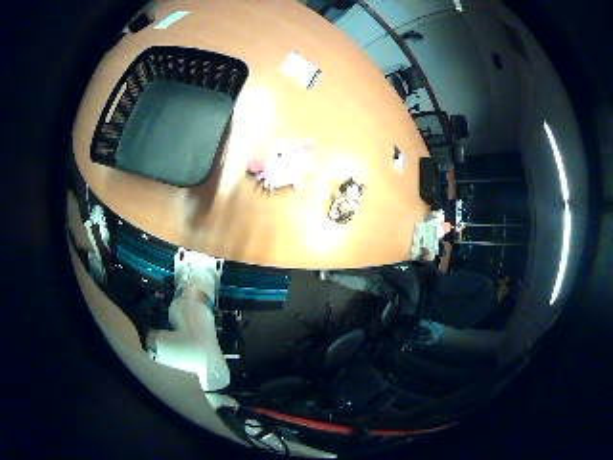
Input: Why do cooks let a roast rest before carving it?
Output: Resting lets the juices settle back into the meat, so less runs out when it's cut.
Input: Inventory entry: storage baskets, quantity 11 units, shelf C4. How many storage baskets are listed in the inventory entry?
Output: 11 units
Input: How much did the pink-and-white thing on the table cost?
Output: The photo doesn't show what it cost, so I can't tell.
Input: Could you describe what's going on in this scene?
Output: A fisheye view shows a light wooden-looking tabletop holding a dark basket-like container, a pink-and-white item, a dark patterned item and a few small pale pieces. Robotic equipment with a white arm-like part is along the lower edge, and a dim room with a bright strip light is off to the right.
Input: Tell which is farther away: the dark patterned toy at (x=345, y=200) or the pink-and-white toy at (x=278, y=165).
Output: the dark patterned toy
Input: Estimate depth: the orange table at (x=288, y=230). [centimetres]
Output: 42.3 centimetres
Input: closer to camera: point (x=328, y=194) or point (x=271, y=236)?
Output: point (x=271, y=236)
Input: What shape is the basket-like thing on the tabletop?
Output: It is roughly rectangular with rounded corners.
